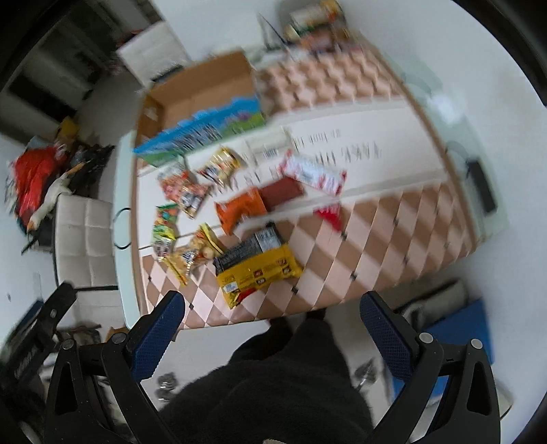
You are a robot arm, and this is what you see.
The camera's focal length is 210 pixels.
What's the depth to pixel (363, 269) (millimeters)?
371 mm

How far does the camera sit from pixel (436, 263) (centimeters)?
34.0 cm

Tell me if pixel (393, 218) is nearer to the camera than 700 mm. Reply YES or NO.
YES

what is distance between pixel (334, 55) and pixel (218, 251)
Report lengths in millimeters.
662 mm

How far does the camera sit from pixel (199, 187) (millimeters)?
441 mm

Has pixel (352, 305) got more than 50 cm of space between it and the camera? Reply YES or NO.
YES

